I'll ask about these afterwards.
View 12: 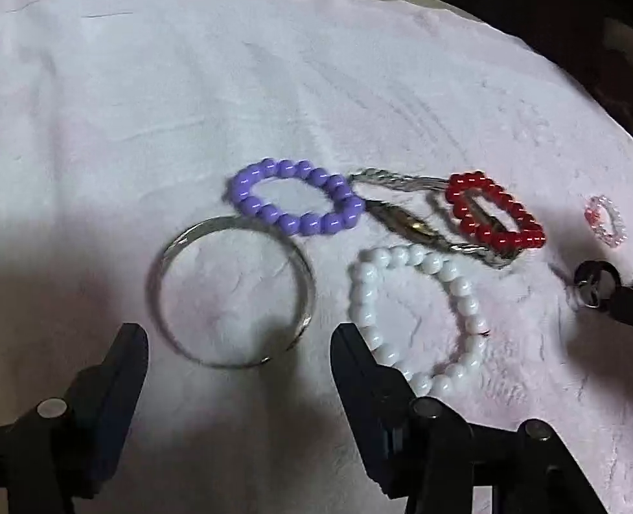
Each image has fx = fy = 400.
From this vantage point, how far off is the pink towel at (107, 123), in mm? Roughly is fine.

about 194 mm

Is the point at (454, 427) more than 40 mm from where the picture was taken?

yes

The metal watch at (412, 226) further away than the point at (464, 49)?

no

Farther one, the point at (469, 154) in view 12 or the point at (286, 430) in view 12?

the point at (469, 154) in view 12

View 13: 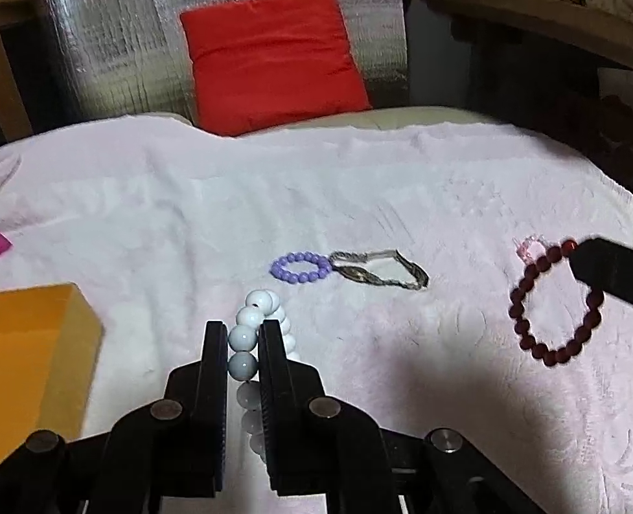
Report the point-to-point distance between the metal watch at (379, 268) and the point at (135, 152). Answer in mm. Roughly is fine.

about 478 mm

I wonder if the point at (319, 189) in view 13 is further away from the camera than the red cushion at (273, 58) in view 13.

no

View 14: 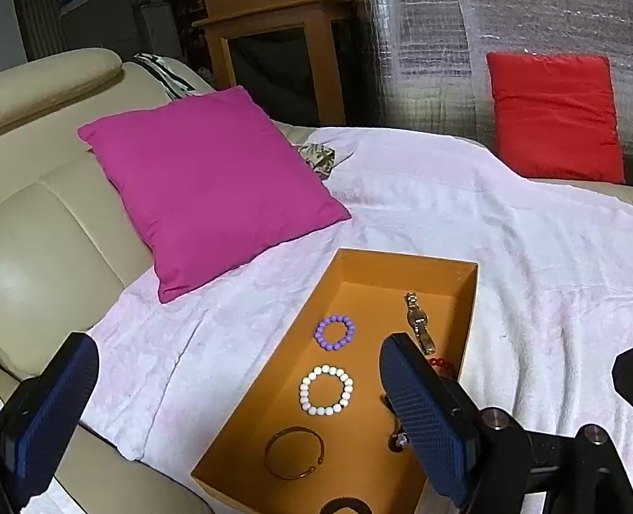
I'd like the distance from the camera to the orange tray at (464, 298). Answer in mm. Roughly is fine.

about 501 mm

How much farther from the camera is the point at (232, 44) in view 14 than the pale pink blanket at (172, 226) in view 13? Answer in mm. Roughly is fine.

613 mm

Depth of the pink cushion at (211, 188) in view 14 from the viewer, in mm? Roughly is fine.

about 652 mm

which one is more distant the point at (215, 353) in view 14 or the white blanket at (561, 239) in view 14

the white blanket at (561, 239) in view 14

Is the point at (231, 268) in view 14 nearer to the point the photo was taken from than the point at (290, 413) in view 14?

no

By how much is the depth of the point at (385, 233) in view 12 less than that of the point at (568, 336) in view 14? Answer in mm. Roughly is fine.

245 mm

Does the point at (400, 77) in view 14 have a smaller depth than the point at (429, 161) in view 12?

no

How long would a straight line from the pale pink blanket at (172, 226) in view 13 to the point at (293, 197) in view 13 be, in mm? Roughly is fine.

about 162 mm

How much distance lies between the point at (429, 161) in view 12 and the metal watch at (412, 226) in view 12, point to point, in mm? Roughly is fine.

about 67 mm

